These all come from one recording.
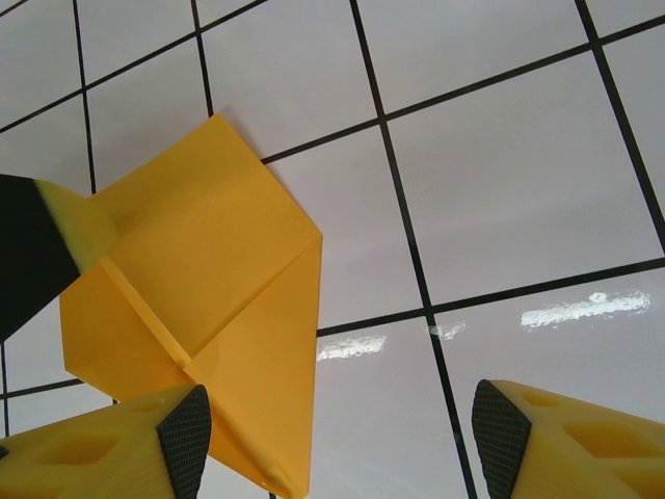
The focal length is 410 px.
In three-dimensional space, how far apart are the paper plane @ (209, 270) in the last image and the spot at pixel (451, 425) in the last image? 5.6 inches
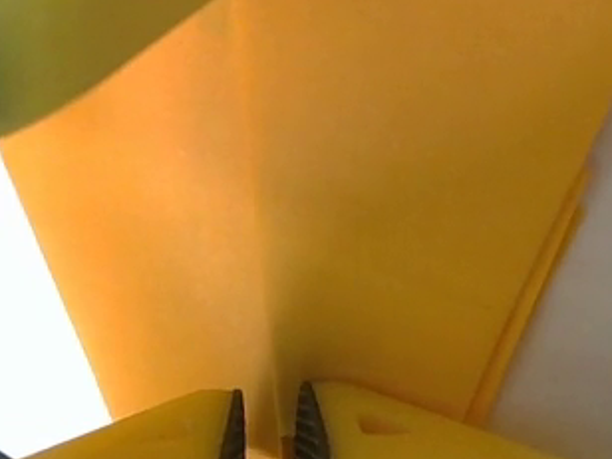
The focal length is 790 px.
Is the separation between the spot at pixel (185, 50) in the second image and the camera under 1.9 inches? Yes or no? no
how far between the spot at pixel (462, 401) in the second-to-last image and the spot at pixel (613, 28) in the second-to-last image 7.1 inches
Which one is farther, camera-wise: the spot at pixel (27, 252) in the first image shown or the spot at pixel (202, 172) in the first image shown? the spot at pixel (202, 172) in the first image shown
